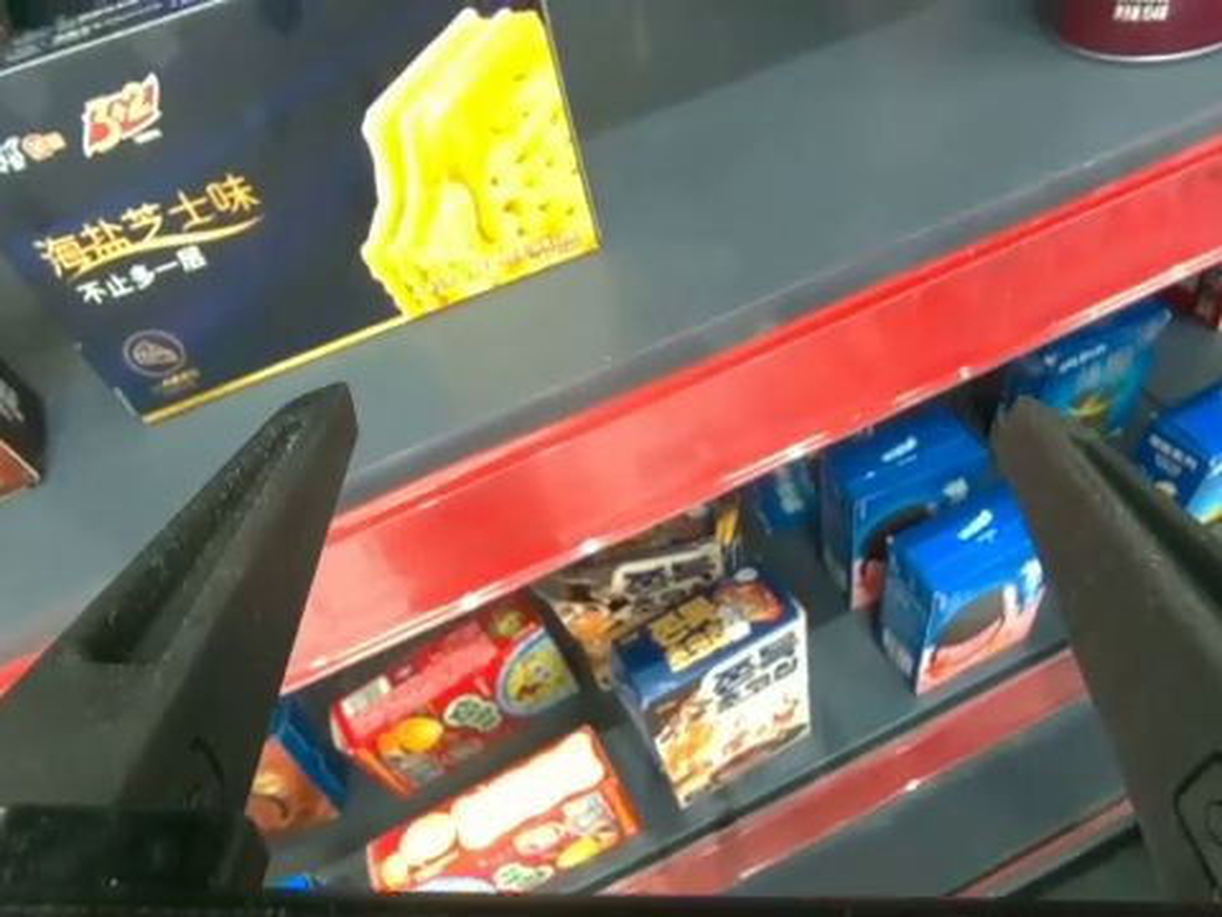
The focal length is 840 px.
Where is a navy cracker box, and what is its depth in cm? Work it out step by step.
Position in the image: (281, 207)
Endpoints: (9, 259), (550, 49)
Apparent span = √((550 − 9)² + (259 − 49)²) = 580 px
Real span ≈ 15.9 cm
Distance = focal length × real span ÷ apparent span = 840 × 15.9 ÷ 580 = 23.0 cm
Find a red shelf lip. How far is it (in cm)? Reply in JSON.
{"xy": [818, 383], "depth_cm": 25.9}
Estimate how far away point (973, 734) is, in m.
0.600
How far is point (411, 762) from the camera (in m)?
0.574
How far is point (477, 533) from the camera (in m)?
0.243
